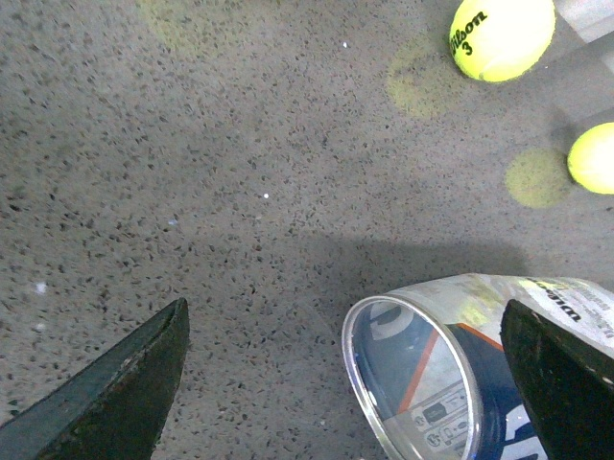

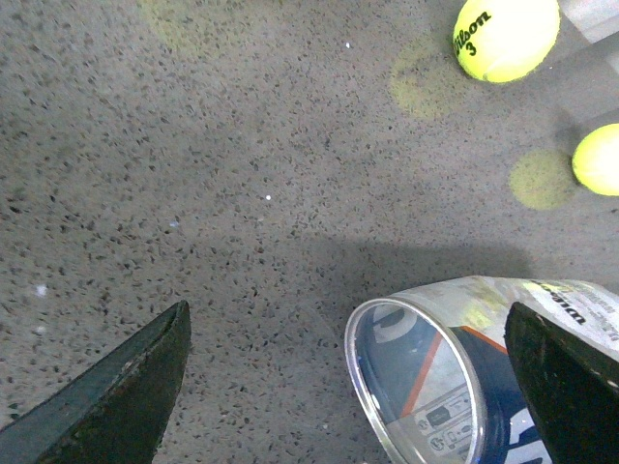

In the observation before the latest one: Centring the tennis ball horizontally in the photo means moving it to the left.
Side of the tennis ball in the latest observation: right.
